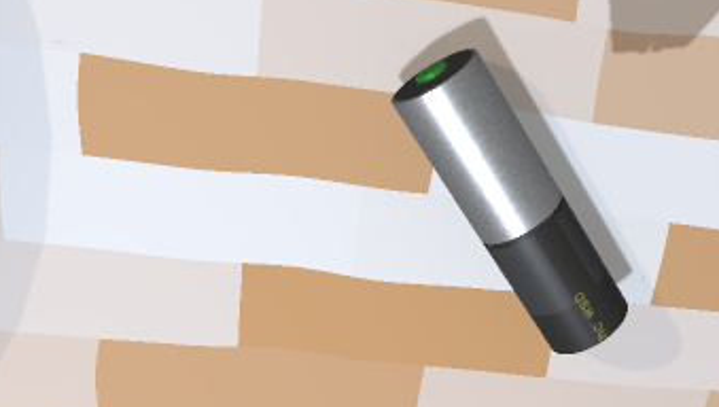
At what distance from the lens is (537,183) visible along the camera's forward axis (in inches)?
8.77

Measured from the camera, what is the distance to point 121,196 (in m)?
0.245

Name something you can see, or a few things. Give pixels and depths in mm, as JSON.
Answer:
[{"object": "battery", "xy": [512, 200], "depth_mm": 221}]

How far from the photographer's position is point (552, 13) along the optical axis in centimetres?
22.8

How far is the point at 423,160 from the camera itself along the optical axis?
240 millimetres

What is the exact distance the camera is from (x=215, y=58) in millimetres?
234
